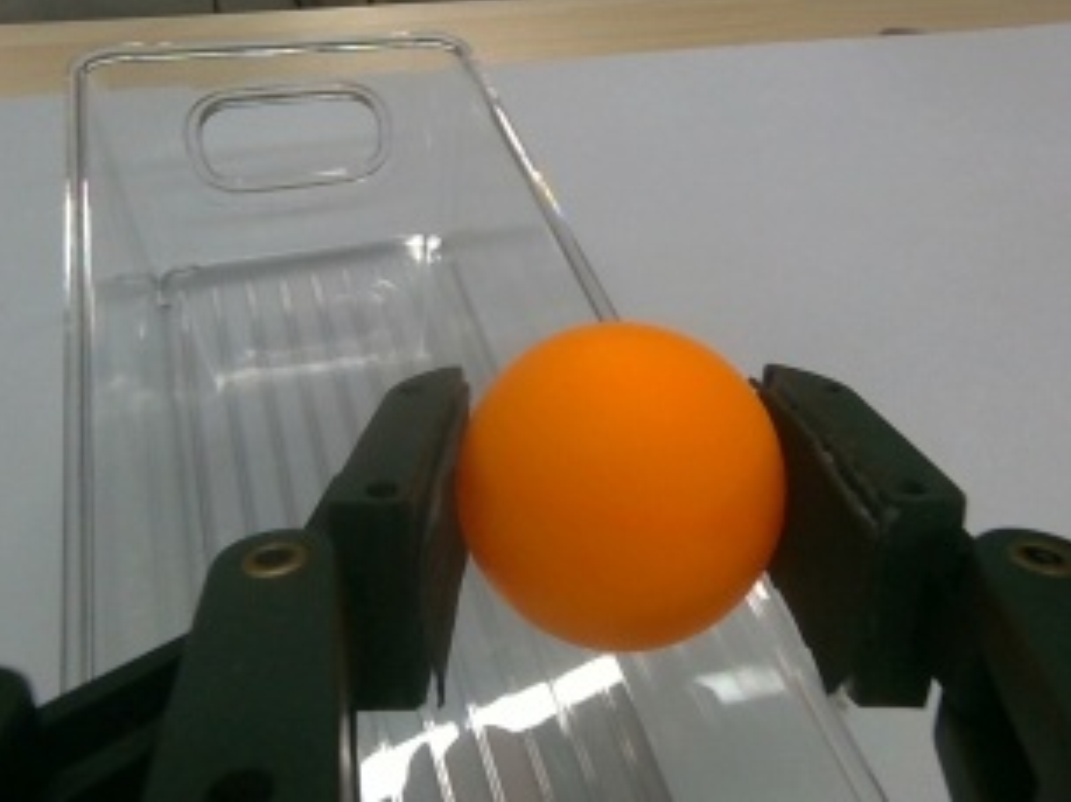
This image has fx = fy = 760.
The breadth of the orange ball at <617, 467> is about 3.2 cm.
